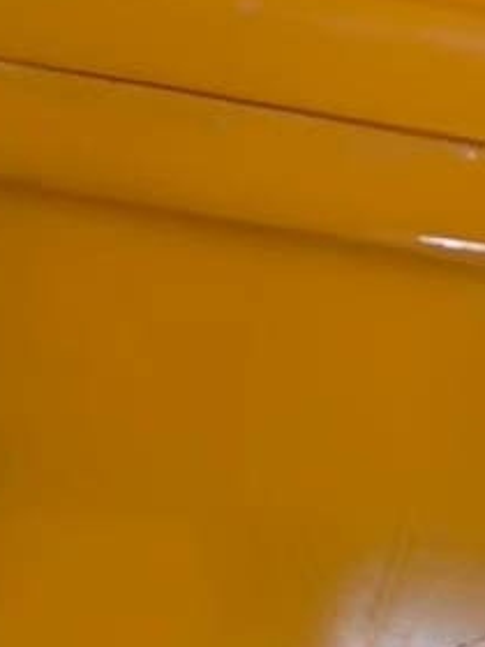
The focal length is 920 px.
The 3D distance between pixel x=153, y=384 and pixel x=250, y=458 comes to 1 inch.
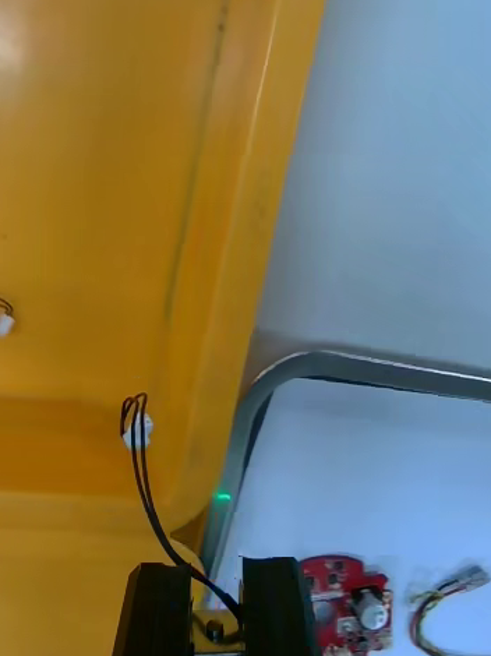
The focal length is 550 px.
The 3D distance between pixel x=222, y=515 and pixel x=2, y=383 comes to 5 inches.
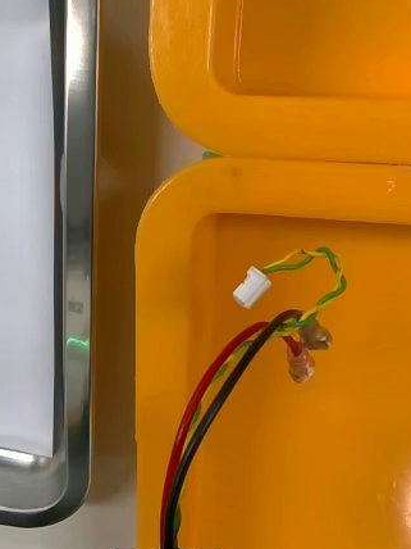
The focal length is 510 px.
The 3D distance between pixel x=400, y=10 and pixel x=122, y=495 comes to 10 inches.
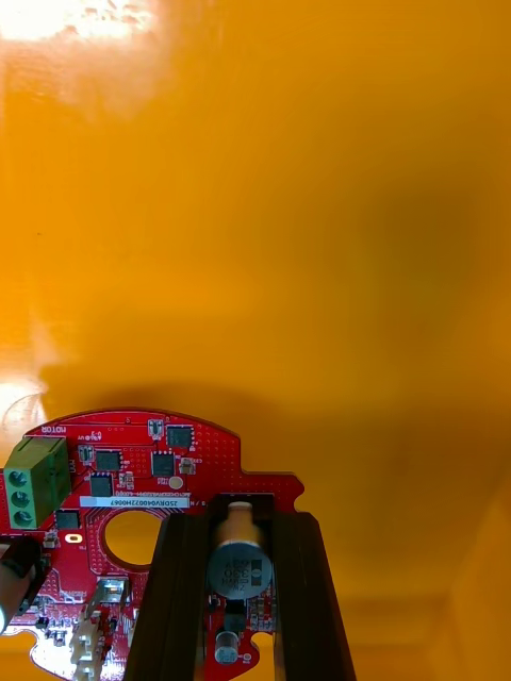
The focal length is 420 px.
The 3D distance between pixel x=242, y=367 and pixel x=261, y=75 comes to 3 inches.
